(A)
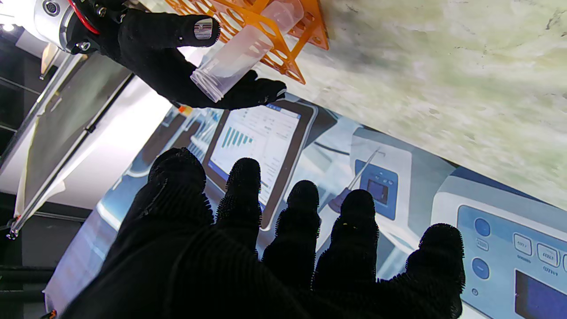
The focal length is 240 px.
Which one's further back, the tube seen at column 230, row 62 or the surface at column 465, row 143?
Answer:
the surface at column 465, row 143
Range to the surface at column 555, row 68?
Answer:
0.137 m
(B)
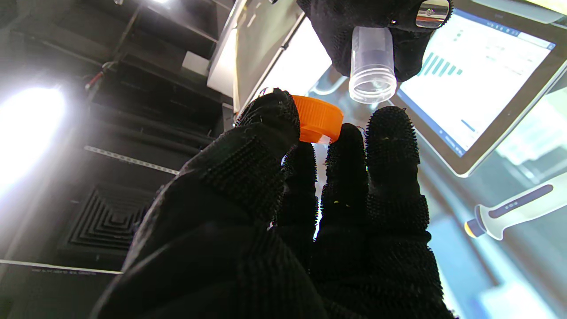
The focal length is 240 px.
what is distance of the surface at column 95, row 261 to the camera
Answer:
1.615 m
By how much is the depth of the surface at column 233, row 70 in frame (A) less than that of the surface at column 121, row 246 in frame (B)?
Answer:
1.523 m
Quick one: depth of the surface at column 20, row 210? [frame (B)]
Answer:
1.704 m
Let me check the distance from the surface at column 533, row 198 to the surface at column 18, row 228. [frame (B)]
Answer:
2.601 m
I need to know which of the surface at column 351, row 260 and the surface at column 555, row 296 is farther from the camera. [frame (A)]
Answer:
the surface at column 555, row 296
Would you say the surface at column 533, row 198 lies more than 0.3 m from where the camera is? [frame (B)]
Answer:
yes
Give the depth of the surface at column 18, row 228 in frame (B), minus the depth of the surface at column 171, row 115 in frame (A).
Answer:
0.562 m
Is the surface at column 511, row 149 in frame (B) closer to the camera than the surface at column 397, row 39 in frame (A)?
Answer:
no
